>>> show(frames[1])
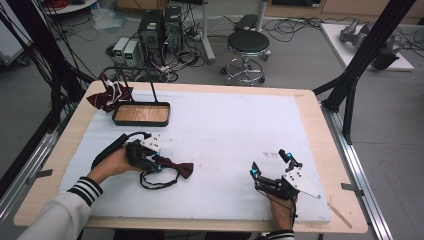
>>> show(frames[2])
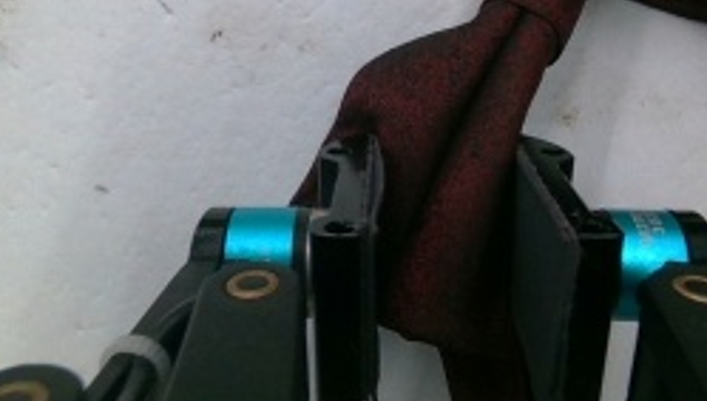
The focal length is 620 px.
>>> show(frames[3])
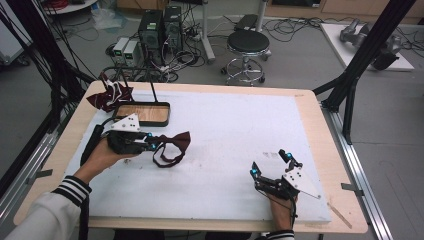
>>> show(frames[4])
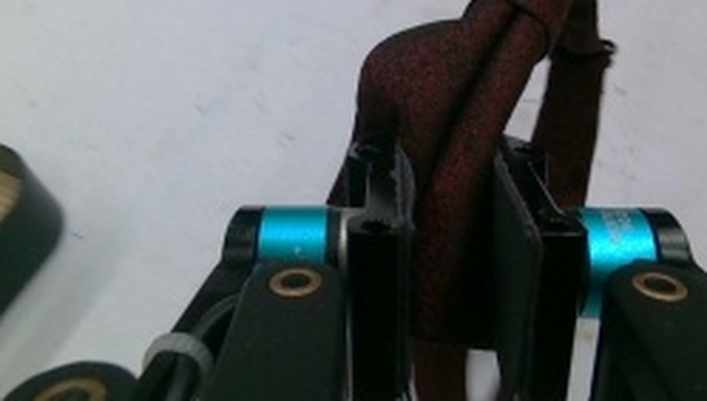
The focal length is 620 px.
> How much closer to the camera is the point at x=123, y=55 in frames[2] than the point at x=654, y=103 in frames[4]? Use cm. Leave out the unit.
10.3
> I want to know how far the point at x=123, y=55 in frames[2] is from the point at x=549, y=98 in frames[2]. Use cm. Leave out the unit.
8.5
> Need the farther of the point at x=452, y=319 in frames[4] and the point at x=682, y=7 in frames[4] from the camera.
point at x=682, y=7 in frames[4]
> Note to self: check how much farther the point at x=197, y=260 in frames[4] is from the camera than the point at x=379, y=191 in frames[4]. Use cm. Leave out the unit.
12.7
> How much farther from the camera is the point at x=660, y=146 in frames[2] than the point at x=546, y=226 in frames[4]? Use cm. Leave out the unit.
3.5
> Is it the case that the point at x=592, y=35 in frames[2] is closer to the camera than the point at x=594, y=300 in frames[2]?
No.
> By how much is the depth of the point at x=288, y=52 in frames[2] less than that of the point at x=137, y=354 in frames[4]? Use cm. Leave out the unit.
7.7
